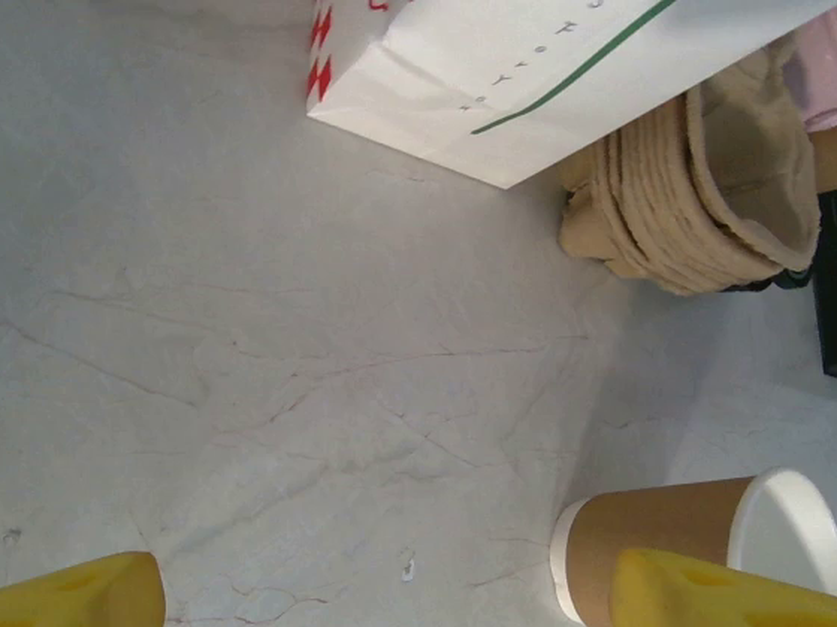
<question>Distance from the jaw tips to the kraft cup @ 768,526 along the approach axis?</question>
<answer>12.4 centimetres.</answer>
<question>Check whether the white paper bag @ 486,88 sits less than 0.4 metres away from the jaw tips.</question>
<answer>Yes.</answer>
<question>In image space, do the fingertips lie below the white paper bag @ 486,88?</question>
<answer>Yes.</answer>
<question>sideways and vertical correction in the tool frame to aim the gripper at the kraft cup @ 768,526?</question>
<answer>16.6 centimetres right, 10.0 centimetres down.</answer>
